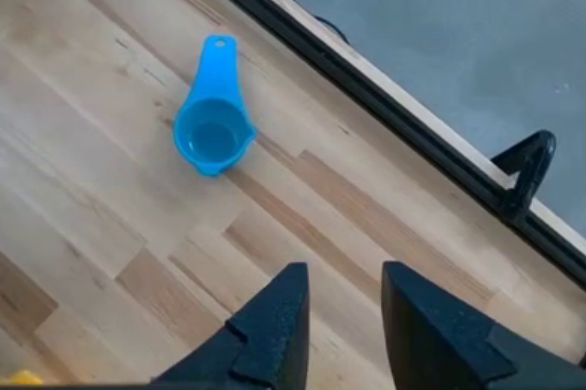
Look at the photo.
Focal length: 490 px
Gripper aimed at the light blue cup at (213, 127), within 4 cm?
No
Tell me whether the jaws would still fall short of the light blue cup at (213, 127) once pushed 60 cm along their axis.
No
